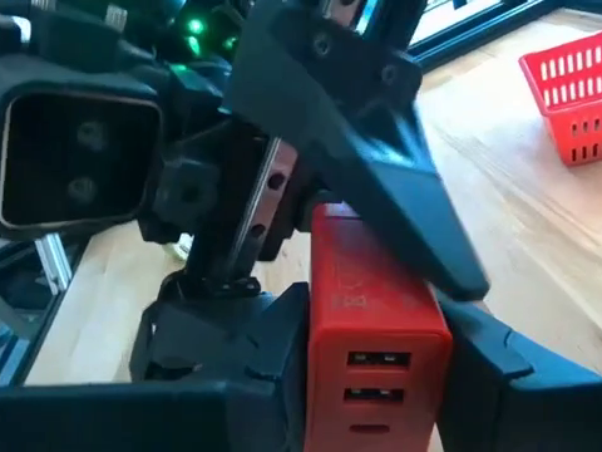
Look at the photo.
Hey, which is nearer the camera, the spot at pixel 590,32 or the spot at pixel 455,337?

the spot at pixel 455,337

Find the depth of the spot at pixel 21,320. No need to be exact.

1335 millimetres

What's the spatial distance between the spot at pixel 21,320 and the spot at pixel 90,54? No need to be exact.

1502 millimetres

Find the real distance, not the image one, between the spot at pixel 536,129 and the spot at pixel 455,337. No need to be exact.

353 millimetres

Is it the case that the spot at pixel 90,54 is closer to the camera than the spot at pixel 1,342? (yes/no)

yes

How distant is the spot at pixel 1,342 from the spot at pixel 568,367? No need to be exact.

2852 millimetres

